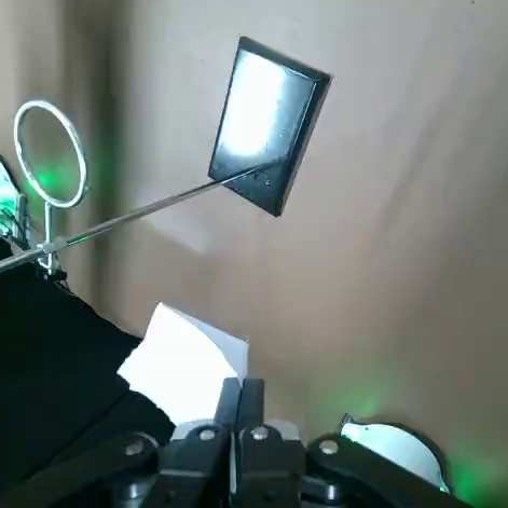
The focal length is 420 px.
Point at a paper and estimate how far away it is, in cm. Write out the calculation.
Location: (179, 367)
Endpoints: (160, 408), (210, 326)
Size in the image = sqrt((210 - 160)^2 + (408 - 326)^2) = 96 px
Real size ≈ 3.9 cm
Distance from the camera = focal length * real size / size in the image = 420 * 3.9 / 96 = 17.1 cm
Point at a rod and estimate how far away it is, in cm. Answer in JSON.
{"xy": [59, 243], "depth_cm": 36.1}
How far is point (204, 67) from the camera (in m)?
0.588
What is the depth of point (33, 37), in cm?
74.4
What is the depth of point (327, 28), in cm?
48.4
